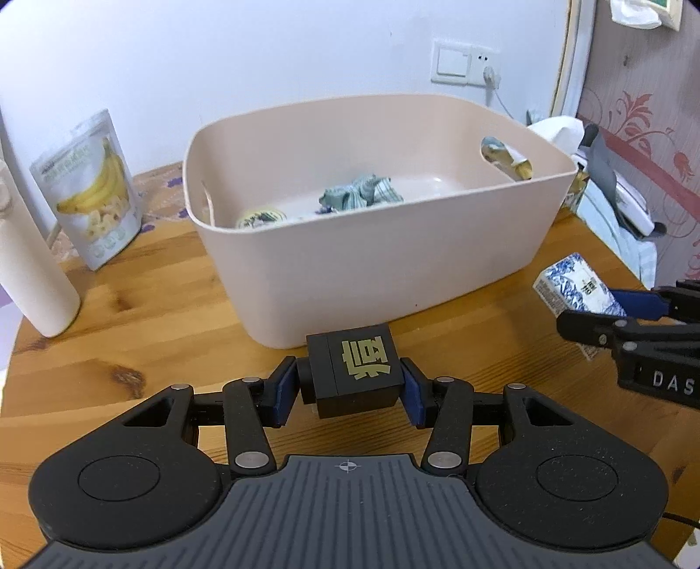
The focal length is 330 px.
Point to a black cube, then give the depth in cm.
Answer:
(355,372), 12.8 cm

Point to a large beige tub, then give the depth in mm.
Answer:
(394, 245), 170 mm

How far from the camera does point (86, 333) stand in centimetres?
23.6

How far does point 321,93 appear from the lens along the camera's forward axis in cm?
48.2

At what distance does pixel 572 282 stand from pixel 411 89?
1.674ft

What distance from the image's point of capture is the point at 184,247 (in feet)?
1.033

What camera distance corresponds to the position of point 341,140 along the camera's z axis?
32.1 centimetres

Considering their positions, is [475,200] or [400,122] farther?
[400,122]

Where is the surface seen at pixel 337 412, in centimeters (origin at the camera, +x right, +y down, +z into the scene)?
(-0.4, 5.3, 13.2)

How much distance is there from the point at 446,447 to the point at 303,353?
6.78 inches

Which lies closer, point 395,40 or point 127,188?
point 127,188

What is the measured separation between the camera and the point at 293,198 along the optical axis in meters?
0.345

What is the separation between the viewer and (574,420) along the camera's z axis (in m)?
0.065

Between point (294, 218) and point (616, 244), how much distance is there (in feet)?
1.532

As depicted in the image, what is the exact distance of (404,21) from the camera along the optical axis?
41.9 centimetres

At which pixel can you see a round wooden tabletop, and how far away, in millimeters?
(145, 315), 253 millimeters

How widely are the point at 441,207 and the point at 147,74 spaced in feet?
1.610

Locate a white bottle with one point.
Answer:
(31,272)

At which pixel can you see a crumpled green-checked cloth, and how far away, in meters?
(361, 197), 0.314 meters

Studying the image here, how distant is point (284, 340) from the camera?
0.700 ft

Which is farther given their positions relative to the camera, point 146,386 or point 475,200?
point 146,386

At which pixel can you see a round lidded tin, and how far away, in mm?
(261, 217), 305 mm

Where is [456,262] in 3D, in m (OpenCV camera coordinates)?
(0.072, -0.016, 0.207)
